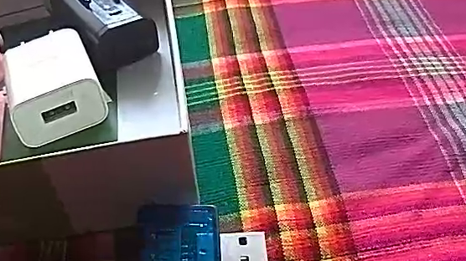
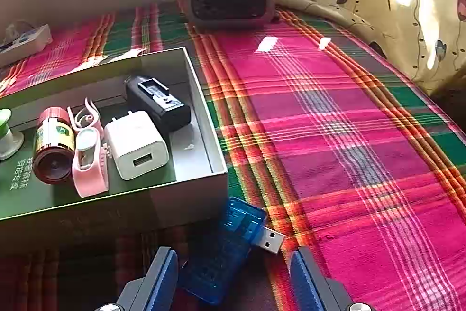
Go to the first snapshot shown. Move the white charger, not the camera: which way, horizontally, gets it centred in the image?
right
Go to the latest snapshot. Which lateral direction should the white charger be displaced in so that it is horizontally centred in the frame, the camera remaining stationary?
right
